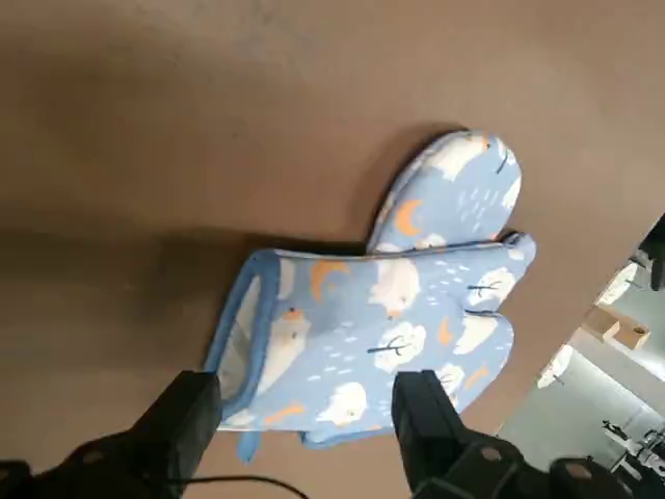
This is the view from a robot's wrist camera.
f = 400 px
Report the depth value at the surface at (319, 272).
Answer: approx. 20.7 cm
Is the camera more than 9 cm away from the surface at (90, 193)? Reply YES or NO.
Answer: YES
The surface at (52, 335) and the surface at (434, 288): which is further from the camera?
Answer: the surface at (434, 288)
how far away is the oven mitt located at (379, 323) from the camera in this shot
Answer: approx. 24.2 cm
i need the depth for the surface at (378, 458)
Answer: approx. 41.3 cm
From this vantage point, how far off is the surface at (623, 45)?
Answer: approx. 28.2 cm
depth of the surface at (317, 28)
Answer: approx. 18.3 cm
